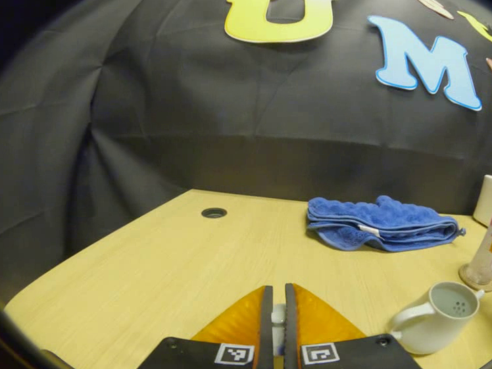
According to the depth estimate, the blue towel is 0.386 meters from the camera.
